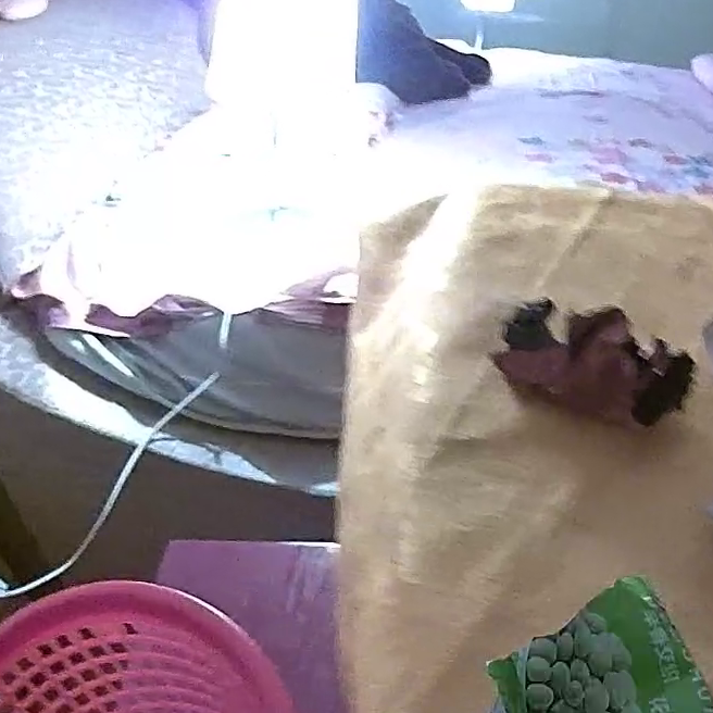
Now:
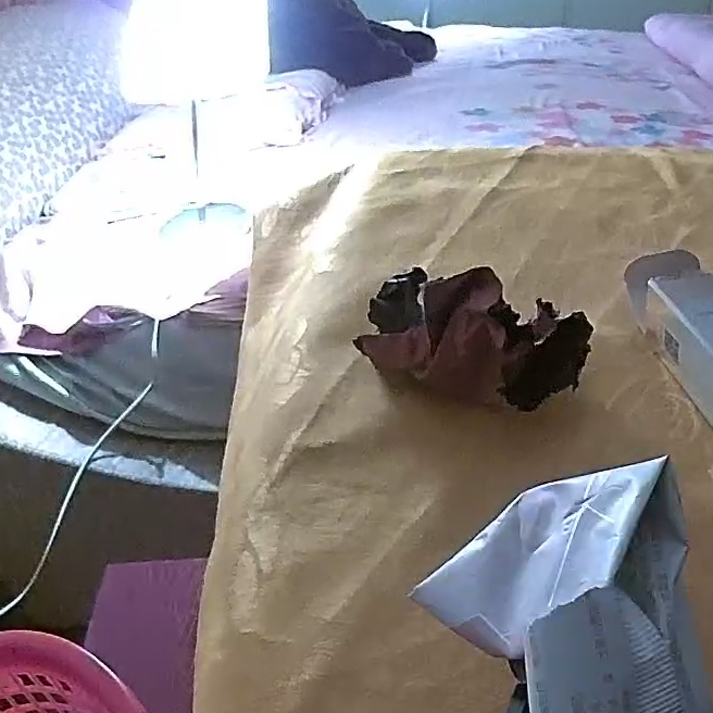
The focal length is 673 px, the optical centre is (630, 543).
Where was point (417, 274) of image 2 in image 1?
[548, 304]
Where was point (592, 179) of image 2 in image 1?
[669, 228]
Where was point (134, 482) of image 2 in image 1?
[192, 466]
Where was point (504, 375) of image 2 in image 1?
[634, 397]
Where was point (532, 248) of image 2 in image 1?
[624, 288]
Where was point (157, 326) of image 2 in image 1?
[227, 320]
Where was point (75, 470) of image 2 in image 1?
[134, 448]
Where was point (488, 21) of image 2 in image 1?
[539, 46]
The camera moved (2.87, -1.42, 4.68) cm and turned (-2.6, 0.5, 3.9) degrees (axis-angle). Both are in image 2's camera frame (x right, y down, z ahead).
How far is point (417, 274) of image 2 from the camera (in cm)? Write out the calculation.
In image 1: (548, 304)
Lens distortion: too large to triangulate
Depth by eye ≈ 20.1 cm
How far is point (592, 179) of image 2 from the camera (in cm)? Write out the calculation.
In image 1: (669, 228)
Lens distortion: too large to triangulate
Depth by eye ≈ 34.6 cm
